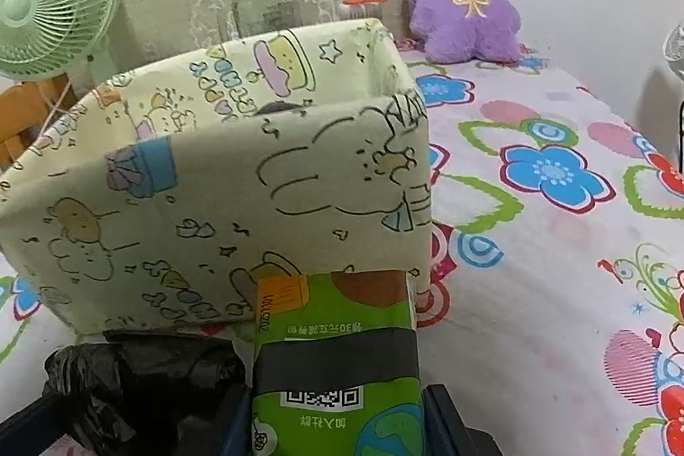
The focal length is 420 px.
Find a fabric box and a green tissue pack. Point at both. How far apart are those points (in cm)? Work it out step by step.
Fabric box: pixel (206, 173), depth ≈ 12.7 cm
Green tissue pack: pixel (338, 401), depth ≈ 10.9 cm
Gap in the image plane ≈ 8.0 cm
Depth gap = 12.7 − 10.9 = 1.8 cm
Total distance = √(gap in the image plane² + depth gap²) = √(8.0² + 1.8²) = 8.2 cm
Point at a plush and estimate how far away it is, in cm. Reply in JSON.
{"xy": [465, 17], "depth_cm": 37.8}
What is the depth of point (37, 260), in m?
0.150
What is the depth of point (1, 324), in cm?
22.6
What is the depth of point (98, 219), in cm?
13.9
